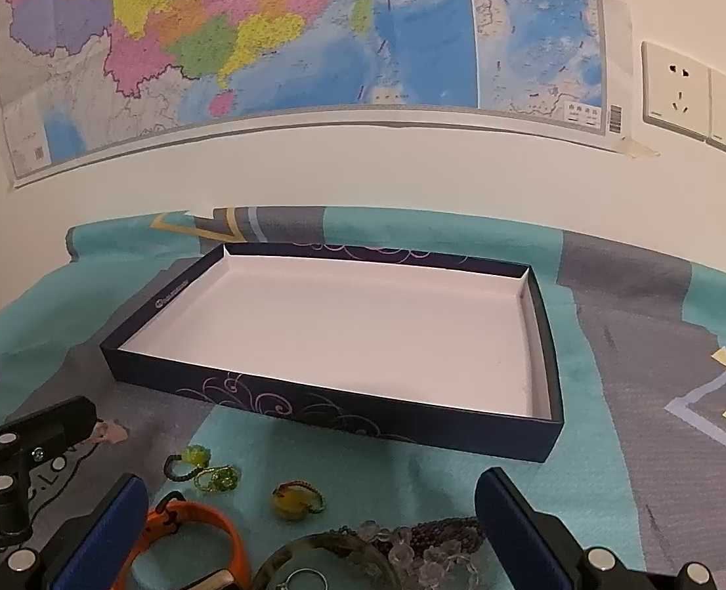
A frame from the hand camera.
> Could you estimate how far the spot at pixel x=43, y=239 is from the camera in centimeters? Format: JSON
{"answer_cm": 58}
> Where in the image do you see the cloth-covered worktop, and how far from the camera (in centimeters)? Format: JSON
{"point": [635, 501], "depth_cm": 16}
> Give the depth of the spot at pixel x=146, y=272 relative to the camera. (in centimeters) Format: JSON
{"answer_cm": 42}
